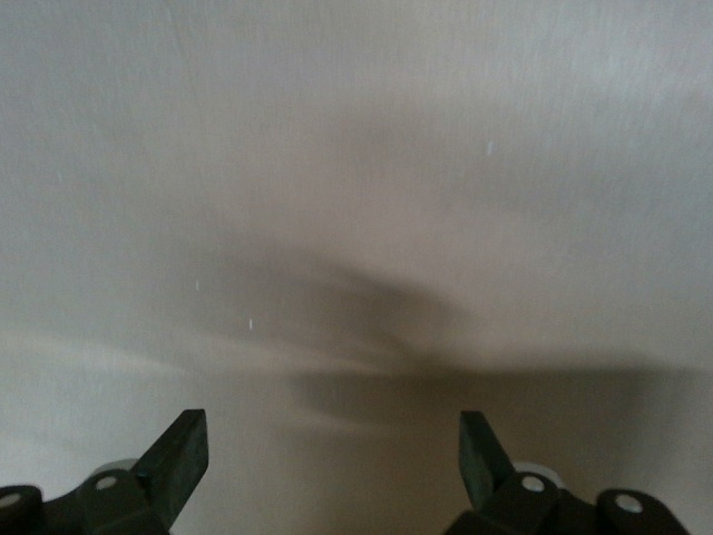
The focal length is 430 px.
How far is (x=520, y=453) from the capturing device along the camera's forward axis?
0.639 feet

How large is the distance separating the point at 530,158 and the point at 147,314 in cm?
15.4

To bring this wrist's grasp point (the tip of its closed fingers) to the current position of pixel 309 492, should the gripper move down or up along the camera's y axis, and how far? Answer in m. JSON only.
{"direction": "down", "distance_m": 0.050}

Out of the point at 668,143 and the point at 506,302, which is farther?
the point at 506,302

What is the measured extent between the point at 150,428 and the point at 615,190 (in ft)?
0.719

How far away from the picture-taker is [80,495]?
102 mm

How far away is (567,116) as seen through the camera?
0.127 meters

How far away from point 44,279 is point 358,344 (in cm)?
12.7

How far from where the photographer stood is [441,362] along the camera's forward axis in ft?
0.570

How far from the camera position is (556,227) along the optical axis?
0.472 feet

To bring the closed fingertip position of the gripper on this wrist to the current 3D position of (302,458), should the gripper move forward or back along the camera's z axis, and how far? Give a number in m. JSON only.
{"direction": "forward", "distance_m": 0.043}

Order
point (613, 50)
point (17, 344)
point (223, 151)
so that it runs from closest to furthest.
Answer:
point (613, 50) < point (223, 151) < point (17, 344)

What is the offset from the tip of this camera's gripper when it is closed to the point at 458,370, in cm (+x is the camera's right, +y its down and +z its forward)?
(5.0, -2.2, 1.1)

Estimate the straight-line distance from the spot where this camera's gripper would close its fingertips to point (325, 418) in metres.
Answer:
0.030

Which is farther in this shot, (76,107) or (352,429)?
(352,429)

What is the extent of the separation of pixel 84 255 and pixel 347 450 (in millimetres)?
140

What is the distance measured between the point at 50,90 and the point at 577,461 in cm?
25.1

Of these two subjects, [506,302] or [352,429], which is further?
[352,429]

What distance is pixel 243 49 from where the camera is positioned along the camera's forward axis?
0.126m

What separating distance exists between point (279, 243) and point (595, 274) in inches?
4.41

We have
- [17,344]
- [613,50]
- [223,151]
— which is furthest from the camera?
[17,344]

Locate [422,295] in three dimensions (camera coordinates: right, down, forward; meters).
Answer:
(0.023, 0.009, 0.160)

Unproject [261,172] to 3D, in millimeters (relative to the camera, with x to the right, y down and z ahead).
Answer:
(-33, -33, 143)

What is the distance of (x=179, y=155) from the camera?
0.466ft

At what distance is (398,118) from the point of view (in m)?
0.132

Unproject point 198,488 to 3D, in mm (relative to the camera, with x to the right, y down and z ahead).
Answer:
(-85, 114, 225)

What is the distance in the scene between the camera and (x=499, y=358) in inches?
6.72
